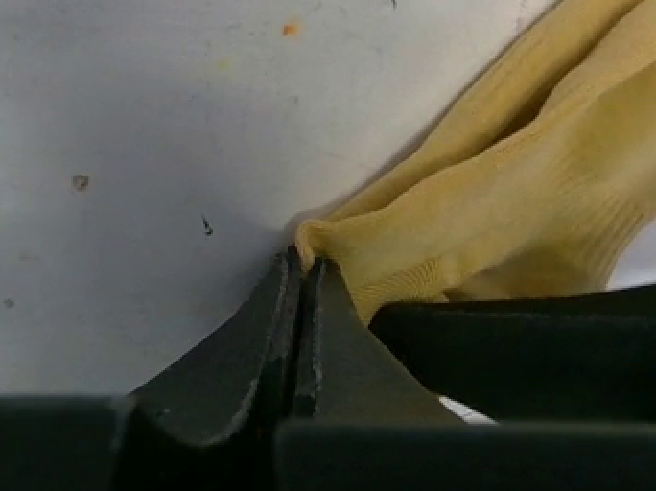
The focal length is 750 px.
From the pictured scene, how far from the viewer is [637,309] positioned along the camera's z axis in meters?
0.144

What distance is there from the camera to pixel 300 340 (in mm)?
106

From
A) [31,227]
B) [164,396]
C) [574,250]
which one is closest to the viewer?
[164,396]

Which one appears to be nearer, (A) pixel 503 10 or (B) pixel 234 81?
(B) pixel 234 81

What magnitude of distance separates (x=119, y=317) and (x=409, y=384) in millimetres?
69

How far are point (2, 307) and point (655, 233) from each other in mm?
195

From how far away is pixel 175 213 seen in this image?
0.133 metres

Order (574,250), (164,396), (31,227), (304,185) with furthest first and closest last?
(574,250) → (304,185) → (31,227) → (164,396)

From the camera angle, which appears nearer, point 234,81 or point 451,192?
point 234,81

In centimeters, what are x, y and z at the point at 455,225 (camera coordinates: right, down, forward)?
(2.7, -0.4, 15.8)

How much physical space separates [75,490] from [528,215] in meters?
0.151

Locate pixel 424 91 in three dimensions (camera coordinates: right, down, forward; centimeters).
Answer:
(2.0, -3.2, 15.3)

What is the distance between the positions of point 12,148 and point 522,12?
10.7 centimetres

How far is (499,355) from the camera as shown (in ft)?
0.515

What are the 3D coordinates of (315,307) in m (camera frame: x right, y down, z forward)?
(-0.002, 0.009, 0.113)

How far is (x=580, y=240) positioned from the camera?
18.2 cm

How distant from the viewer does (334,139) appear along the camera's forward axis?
0.478ft

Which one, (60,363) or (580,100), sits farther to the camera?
(580,100)

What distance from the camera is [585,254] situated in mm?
185

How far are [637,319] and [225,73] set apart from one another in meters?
0.089

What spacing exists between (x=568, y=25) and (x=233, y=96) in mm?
80

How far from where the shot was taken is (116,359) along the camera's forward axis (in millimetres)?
141

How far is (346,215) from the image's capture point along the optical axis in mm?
152
